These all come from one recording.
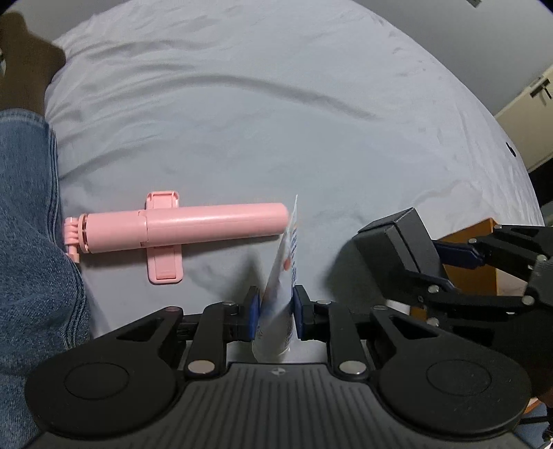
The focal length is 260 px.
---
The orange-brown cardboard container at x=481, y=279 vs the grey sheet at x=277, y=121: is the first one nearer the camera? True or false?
true
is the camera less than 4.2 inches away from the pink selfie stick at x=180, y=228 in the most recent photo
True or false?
false
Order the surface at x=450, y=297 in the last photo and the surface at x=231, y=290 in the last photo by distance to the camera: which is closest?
the surface at x=450, y=297 in the last photo
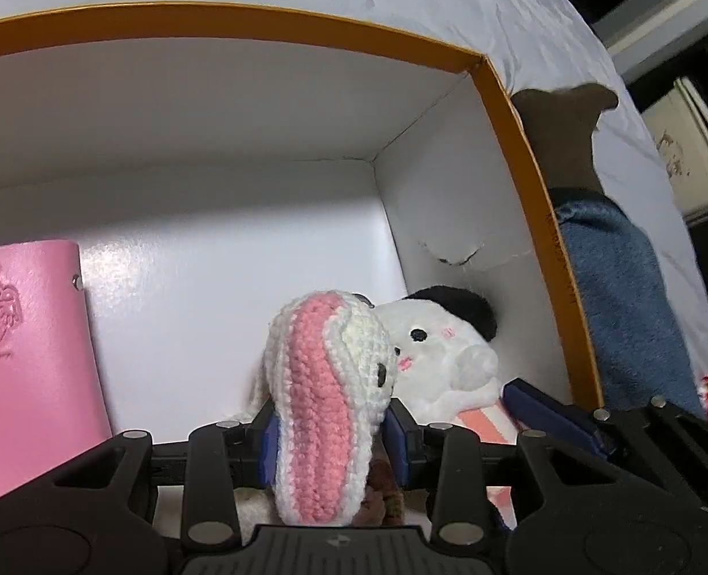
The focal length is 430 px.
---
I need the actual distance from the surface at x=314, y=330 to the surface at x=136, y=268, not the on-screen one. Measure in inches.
4.4 inches
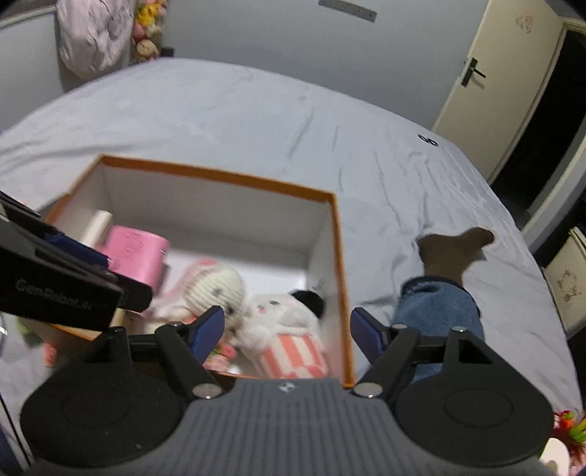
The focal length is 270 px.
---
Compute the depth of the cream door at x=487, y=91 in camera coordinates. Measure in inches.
53.2 inches
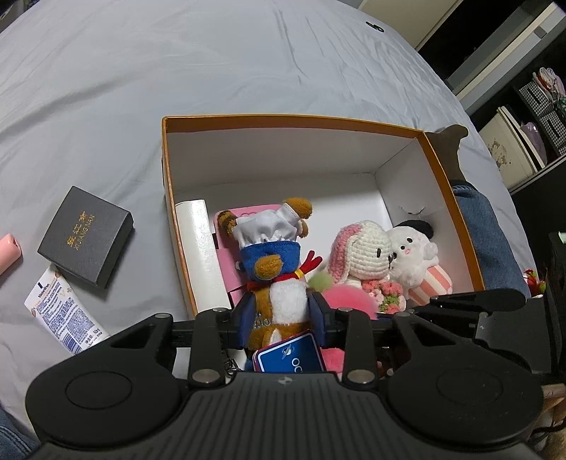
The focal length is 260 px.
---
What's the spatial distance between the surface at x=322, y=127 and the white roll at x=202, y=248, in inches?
6.1 inches
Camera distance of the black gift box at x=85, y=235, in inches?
7.0 inches
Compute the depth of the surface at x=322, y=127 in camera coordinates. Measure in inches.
9.3 inches
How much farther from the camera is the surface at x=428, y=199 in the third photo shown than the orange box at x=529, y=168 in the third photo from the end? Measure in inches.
15.3 inches
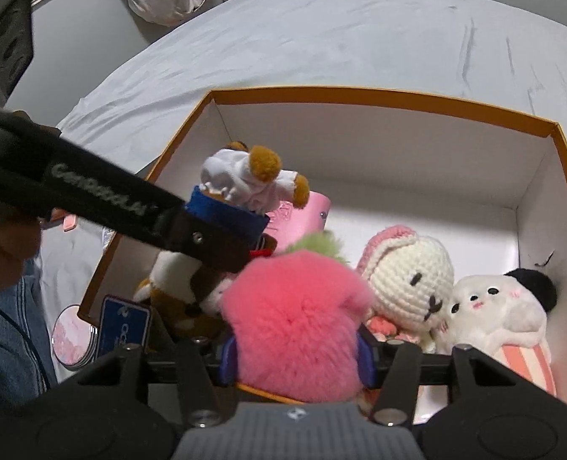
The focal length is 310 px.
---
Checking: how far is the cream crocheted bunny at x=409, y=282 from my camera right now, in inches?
6.1 inches
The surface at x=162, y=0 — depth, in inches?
47.9 inches
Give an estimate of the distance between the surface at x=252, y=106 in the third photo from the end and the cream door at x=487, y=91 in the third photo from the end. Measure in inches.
72.6 inches
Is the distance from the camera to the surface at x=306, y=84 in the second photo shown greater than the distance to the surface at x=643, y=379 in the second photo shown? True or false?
false
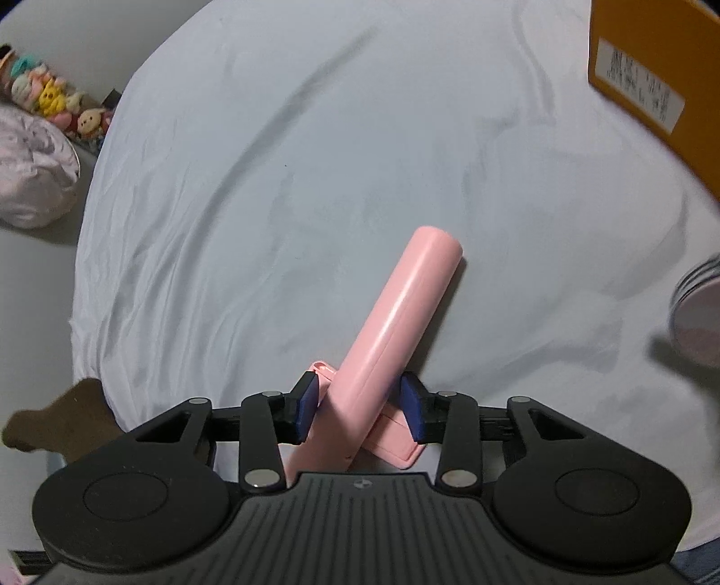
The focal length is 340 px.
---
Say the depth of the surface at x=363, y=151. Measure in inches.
8.7 inches
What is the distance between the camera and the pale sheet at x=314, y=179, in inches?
9.1 inches
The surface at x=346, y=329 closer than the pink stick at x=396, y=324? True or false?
false
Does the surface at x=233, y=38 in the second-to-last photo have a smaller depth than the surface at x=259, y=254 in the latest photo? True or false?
false
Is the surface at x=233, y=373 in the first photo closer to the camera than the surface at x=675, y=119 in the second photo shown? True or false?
true
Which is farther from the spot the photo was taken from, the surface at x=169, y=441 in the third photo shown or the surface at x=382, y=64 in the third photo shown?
the surface at x=382, y=64 in the third photo shown
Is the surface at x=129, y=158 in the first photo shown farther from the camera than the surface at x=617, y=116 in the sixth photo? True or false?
true
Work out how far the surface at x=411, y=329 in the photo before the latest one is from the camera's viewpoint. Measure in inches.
6.2 inches
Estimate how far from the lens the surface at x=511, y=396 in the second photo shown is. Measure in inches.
6.3 inches
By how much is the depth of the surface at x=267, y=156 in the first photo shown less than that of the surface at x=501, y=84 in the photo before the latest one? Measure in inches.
3.9 inches
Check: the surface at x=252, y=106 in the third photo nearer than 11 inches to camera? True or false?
false
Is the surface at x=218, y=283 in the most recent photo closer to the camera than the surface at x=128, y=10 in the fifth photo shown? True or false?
true
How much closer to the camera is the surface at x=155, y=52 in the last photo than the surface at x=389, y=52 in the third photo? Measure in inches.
25.9 inches
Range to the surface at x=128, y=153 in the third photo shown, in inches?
15.4 inches
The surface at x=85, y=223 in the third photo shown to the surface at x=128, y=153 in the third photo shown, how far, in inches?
9.3 inches
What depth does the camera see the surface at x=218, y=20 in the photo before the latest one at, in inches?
29.6 inches
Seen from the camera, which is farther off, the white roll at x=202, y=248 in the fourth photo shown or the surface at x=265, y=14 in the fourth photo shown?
the surface at x=265, y=14 in the fourth photo shown
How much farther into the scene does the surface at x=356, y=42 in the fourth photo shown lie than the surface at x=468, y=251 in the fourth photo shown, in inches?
16.1 inches
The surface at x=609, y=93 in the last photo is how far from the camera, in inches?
6.0 inches
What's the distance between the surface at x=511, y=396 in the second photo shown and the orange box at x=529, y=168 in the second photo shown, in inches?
3.7 inches
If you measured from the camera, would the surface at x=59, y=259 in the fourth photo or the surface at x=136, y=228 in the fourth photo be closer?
the surface at x=59, y=259 in the fourth photo
